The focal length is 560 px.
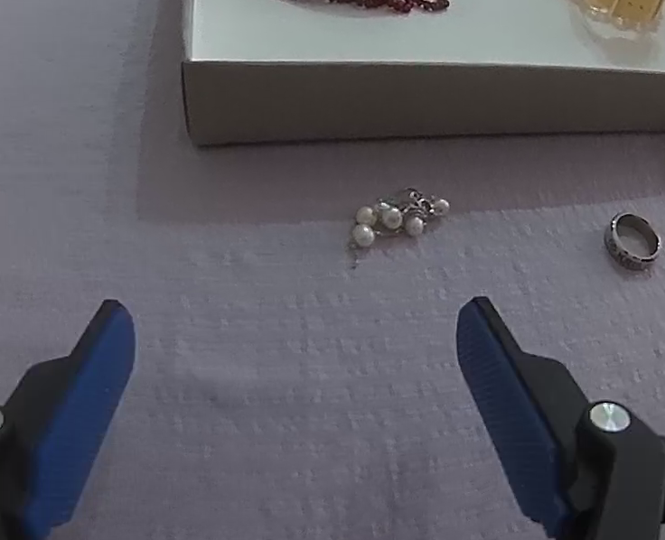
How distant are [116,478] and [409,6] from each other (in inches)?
8.99

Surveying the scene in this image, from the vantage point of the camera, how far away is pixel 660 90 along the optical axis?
0.186 meters

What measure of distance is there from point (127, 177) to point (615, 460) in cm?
15.8

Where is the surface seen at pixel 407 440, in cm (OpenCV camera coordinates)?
(1.9, 4.3, 13.4)

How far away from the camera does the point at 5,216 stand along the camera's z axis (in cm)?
15.6

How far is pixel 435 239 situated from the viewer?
0.170 meters

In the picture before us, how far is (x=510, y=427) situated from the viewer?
9.1 cm

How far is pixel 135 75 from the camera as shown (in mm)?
200

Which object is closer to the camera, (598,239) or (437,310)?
(437,310)

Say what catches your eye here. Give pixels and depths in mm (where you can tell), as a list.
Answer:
- pearl cluster earring (395,216): 167 mm
- ring (634,243)

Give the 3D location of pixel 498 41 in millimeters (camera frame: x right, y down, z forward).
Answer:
(79, -104, 236)

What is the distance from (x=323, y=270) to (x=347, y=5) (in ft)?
0.481

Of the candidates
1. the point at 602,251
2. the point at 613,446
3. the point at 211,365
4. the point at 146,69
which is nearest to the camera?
the point at 613,446

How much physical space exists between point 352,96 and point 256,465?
0.113 meters

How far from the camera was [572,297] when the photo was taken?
0.533 feet

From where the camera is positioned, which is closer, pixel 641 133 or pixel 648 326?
pixel 648 326

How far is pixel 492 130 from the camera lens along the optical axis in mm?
194

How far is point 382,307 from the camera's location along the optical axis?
15.5 centimetres
